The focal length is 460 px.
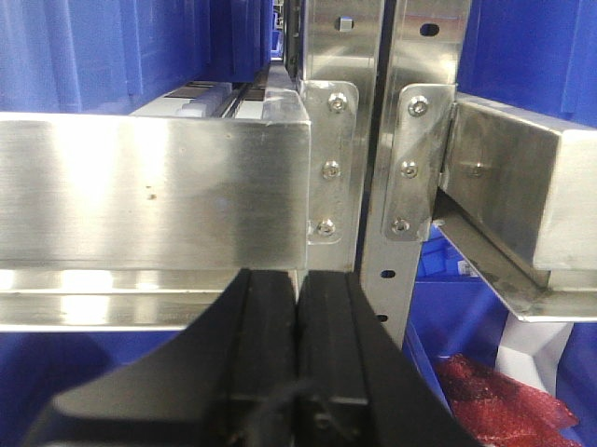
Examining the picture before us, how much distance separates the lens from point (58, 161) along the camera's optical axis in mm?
189

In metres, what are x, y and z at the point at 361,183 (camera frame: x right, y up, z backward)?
(0.057, 0.015, -0.357)

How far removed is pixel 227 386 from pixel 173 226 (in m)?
0.135

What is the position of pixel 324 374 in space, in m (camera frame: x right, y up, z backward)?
(0.006, -0.027, -0.072)

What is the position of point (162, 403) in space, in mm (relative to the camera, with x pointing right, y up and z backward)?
(-17, -27, -63)

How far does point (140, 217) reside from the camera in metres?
0.204

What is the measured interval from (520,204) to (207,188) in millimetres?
155

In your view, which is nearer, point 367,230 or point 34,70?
point 34,70

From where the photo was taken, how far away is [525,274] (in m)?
0.276

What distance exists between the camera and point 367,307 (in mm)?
97

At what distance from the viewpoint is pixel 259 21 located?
879 mm

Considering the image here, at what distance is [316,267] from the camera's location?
394 mm

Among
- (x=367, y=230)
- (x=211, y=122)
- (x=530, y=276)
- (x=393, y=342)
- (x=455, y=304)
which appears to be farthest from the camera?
(x=455, y=304)

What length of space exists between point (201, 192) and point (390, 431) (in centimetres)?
13.0

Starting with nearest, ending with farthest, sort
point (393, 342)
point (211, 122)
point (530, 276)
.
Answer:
point (393, 342) < point (211, 122) < point (530, 276)

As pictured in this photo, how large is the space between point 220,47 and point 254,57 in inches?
3.41

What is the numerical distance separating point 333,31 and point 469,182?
141mm

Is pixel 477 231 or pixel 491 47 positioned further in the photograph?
pixel 491 47

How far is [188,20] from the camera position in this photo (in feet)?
1.793

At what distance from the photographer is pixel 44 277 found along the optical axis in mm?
234

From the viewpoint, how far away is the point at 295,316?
0.096 m

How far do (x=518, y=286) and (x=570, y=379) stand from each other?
74.6 centimetres

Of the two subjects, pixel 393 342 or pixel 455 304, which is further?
pixel 455 304
